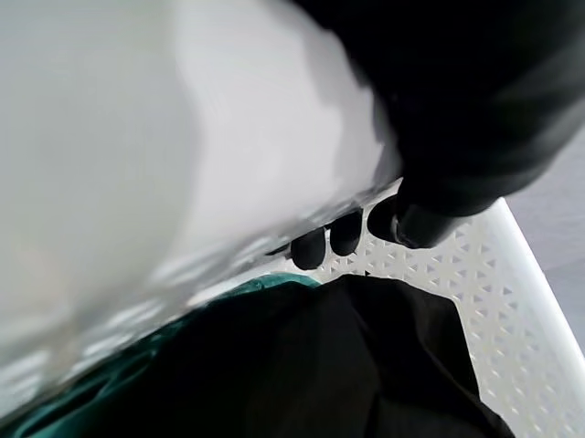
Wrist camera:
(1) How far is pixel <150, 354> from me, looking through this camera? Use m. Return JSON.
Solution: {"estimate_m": 0.099}
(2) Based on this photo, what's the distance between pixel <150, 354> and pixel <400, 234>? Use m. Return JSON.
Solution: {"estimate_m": 0.093}
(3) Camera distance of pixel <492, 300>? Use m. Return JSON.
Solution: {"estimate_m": 0.163}
